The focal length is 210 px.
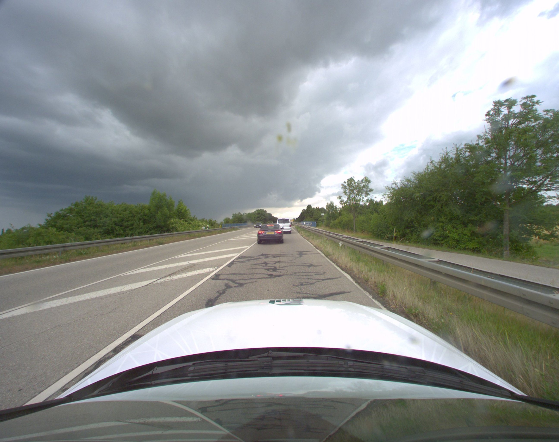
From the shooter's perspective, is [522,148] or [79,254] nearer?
[522,148]

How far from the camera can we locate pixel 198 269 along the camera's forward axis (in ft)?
22.5

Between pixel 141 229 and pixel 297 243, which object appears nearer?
pixel 297 243

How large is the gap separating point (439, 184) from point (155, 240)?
19.1 meters

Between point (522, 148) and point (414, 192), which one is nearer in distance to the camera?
point (522, 148)

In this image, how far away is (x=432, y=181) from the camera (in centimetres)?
1101

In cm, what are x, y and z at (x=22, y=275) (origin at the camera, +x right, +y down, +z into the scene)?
(-834, 177, 669)

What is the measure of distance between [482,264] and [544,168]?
17.2 ft

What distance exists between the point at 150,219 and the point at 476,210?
26083 millimetres

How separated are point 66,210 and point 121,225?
16.3ft

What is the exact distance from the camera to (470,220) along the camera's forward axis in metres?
10.4

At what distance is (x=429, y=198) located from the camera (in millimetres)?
11668

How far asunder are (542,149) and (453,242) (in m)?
4.83

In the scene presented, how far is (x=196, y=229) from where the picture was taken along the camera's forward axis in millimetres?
28412

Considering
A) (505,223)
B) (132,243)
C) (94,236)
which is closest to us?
(505,223)

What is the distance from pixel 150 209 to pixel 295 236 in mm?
16049

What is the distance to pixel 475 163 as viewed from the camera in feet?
28.4

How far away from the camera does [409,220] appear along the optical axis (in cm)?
1200

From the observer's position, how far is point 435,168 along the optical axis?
11.0m

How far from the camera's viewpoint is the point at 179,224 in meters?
28.5

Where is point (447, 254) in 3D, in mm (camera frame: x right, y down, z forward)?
(6800, 1408, 8668)

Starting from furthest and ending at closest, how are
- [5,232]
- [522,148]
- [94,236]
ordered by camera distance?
[94,236], [5,232], [522,148]

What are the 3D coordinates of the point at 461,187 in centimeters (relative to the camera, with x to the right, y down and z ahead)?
(858, -153, 1010)
